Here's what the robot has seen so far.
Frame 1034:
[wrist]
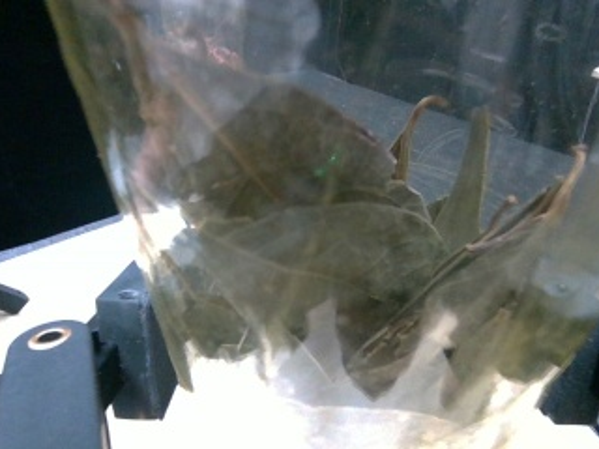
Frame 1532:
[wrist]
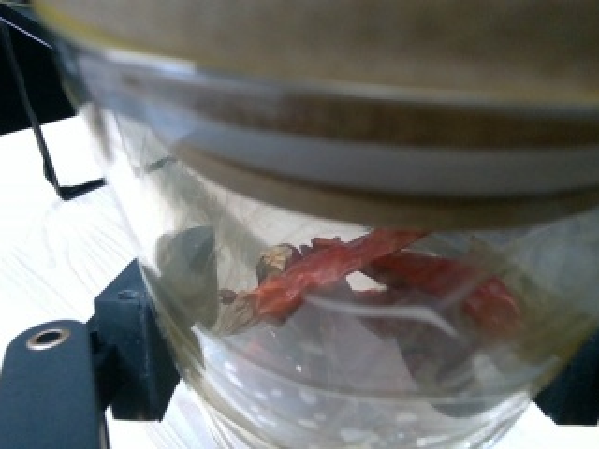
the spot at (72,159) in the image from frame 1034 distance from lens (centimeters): 115
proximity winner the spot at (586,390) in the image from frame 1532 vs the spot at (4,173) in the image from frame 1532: spot at (586,390) in the image from frame 1532
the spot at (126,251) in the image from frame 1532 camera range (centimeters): 44
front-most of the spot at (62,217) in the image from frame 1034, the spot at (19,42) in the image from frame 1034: spot at (19,42) in the image from frame 1034
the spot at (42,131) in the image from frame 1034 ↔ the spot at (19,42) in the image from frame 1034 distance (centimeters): 22
